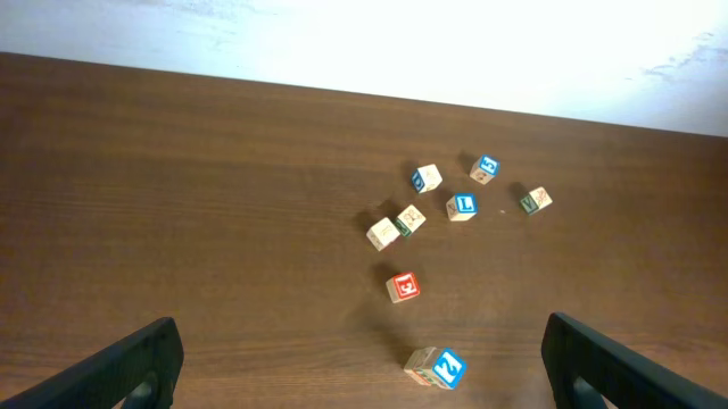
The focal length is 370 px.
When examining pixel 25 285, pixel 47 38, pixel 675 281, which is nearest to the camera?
pixel 25 285

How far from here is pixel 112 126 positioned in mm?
505

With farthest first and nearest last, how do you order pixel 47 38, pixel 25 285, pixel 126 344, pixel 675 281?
1. pixel 675 281
2. pixel 47 38
3. pixel 25 285
4. pixel 126 344

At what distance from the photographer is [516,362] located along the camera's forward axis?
1.628ft

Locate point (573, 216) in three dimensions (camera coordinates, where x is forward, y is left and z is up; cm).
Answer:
(61.8, -35.1, -1.9)

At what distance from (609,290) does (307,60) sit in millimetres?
586

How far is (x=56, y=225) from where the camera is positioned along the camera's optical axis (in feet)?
1.442

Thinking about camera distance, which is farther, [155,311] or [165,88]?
[165,88]

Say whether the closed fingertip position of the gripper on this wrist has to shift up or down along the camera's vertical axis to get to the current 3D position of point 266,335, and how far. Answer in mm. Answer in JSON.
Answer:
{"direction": "down", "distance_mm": 123}

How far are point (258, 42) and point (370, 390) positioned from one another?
1.589 ft

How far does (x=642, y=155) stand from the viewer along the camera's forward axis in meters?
0.718

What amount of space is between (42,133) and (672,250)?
3.243ft

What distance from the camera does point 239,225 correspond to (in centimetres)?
48.9

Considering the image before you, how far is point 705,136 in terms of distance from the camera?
78.6 centimetres

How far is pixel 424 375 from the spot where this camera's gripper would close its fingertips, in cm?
36.1

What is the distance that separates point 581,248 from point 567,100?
26.8 cm

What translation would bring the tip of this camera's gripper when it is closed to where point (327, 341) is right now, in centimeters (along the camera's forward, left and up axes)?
(35.9, 4.6, -13.4)

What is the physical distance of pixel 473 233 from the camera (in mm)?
562

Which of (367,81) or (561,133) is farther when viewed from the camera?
(561,133)

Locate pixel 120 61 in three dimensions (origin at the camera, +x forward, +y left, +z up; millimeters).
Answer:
(537, 360, 211)

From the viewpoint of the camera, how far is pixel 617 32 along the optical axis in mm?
525

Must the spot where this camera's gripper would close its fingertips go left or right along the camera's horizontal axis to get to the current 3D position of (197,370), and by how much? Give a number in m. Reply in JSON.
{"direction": "left", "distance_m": 0.188}

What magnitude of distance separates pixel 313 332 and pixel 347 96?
14.82 inches

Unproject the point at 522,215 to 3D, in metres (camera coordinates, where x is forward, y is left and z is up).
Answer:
(0.595, -0.255, -0.016)

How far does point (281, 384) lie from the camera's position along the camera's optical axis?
0.425 m

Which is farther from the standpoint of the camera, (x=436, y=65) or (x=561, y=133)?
(x=561, y=133)

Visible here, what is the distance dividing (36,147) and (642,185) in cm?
96.5
